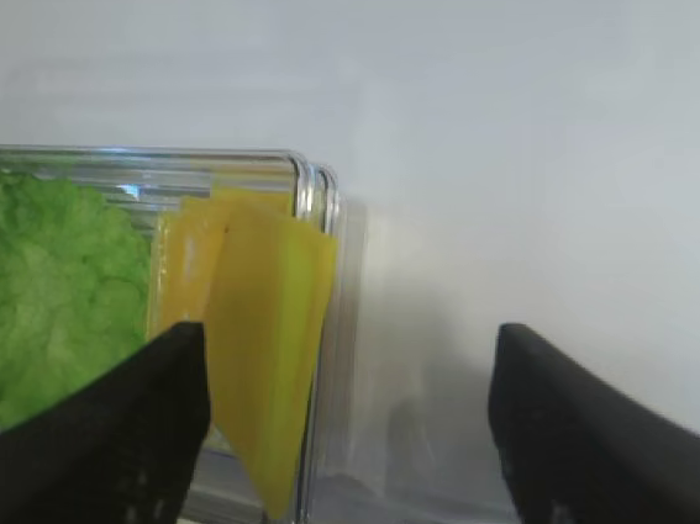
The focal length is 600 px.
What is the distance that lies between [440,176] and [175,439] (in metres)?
0.17

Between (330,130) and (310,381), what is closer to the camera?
(310,381)

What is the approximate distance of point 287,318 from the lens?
195 mm

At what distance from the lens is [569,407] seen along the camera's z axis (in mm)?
86

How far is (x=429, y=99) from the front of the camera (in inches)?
9.85

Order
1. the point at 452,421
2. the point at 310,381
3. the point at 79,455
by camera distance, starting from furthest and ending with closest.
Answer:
1. the point at 452,421
2. the point at 310,381
3. the point at 79,455

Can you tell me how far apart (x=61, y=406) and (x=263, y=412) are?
115mm

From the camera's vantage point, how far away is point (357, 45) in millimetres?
263

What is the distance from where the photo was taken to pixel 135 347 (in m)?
0.27

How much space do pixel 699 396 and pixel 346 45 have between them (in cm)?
19.5

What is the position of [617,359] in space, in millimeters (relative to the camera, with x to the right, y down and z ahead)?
(97, 35, 220)

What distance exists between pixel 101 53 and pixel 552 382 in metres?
0.30

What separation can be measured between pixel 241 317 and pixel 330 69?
12.5 centimetres

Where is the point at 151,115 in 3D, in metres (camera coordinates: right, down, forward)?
(-0.100, -0.074, 0.303)

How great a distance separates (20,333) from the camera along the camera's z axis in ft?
0.91

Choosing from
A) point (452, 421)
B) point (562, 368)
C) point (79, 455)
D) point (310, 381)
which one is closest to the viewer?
point (79, 455)

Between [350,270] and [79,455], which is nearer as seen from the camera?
[79,455]

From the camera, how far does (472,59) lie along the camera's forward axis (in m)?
0.24

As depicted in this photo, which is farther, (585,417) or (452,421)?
(452,421)

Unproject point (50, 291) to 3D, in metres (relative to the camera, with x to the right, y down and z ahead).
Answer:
(-0.136, 0.013, 0.275)

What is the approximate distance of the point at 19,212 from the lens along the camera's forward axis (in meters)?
0.28

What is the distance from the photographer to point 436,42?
250 mm

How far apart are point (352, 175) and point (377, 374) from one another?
8.6cm
